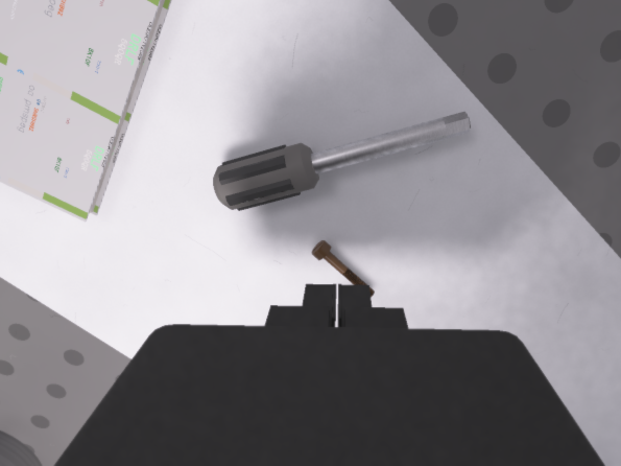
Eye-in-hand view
* **offset from gripper axis to the screwdriver:** left: 1.3 cm, up: 5.4 cm
* **point column 593, row 409 left-right relation to gripper:** right
* **claw tip to the bolt located at column 336, row 263 distance:** 2.4 cm
* **point column 566, row 301 left/right of gripper:** right
* **approach-axis distance from the fingertips to the screwdriver:** 1.0 cm
* **hand lateral shift for point column 108, row 114:** left: 9.7 cm
* **vertical error from the tool axis to point column 108, row 114, wrist view:** up: 7.4 cm
* **wrist cam up-down from the tool axis to point column 566, row 301:** down: 2.4 cm
